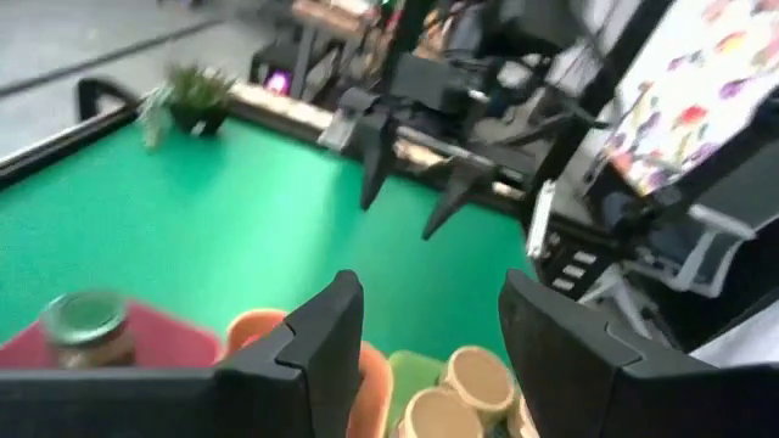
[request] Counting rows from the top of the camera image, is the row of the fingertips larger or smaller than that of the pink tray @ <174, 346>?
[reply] Smaller.
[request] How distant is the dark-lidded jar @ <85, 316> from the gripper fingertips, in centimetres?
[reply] 26.1 centimetres.
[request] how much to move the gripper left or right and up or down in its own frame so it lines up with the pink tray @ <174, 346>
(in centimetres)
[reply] 19.5 centimetres to the left and 15.5 centimetres down.
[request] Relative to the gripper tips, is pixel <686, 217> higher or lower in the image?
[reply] Higher.
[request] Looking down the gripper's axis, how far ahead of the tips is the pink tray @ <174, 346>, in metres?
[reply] 0.177 metres.
